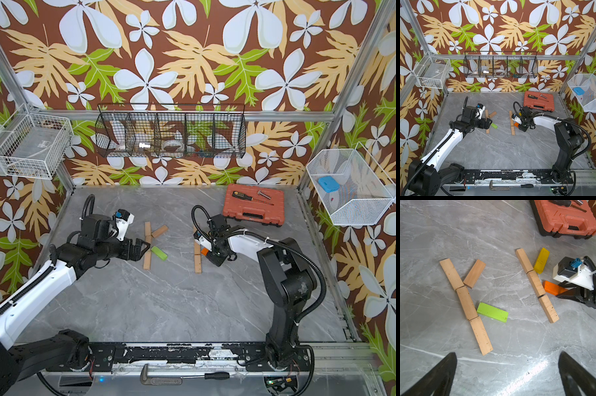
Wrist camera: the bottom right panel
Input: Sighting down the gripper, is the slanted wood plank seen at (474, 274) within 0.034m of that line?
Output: No
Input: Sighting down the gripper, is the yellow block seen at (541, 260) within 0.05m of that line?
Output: No
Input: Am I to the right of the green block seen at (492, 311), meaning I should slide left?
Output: Yes
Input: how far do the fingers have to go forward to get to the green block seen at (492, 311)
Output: 160mm
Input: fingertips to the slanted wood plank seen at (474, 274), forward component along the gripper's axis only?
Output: 212mm
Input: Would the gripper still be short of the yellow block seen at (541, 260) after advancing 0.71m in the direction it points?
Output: No
